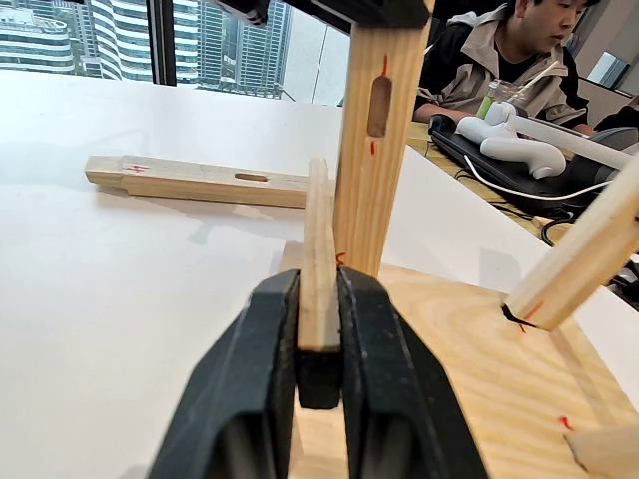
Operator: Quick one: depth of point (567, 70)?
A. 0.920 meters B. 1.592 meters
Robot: A
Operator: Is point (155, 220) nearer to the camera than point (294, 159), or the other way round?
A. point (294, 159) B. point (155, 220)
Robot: B
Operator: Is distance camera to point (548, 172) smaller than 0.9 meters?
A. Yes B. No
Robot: A
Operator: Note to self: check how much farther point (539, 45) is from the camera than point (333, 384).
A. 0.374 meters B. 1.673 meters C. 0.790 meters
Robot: C
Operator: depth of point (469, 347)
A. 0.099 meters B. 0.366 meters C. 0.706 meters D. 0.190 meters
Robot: D
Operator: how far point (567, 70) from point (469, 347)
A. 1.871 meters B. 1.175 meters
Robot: B
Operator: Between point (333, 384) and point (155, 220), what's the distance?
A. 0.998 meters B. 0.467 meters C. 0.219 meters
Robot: C
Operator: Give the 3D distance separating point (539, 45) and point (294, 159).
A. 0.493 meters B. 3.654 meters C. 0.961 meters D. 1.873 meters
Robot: C
